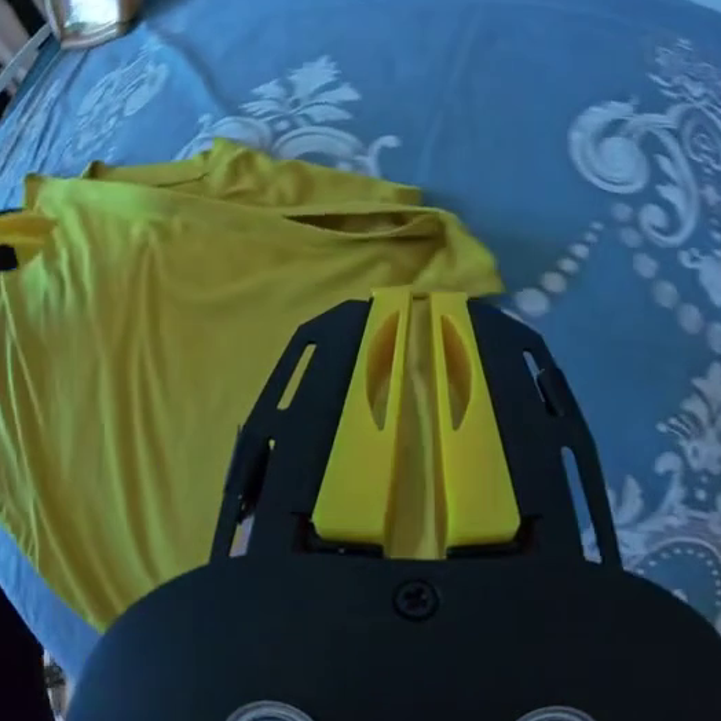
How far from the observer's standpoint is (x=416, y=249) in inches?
14.87

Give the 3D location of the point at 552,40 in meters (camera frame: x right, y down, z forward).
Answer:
(0.267, -0.460, 0.391)

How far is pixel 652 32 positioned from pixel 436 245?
54.2 centimetres

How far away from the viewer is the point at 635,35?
1.166 ft

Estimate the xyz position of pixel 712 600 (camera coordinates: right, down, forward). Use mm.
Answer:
(310, 244, 227)

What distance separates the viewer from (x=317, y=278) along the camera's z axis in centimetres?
39.8

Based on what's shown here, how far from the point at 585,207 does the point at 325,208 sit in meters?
0.29

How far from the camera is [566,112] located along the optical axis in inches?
14.48

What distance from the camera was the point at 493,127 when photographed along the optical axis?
392 millimetres

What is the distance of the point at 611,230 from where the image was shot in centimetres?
32.9

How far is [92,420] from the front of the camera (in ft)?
1.49

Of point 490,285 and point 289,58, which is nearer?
point 490,285

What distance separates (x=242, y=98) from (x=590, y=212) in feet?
1.79

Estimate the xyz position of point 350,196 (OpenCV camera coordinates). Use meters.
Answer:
(-0.015, -0.187, 0.421)

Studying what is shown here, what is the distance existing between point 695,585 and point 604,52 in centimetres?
67.0

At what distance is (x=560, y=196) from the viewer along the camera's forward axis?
35.3 cm

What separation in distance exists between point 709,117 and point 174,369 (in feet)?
2.48

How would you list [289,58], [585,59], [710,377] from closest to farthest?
[710,377] → [585,59] → [289,58]

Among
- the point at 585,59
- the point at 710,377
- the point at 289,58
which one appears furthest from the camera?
the point at 289,58

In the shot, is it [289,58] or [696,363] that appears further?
[289,58]

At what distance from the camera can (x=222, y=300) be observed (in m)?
0.42

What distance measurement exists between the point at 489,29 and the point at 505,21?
0.04 m
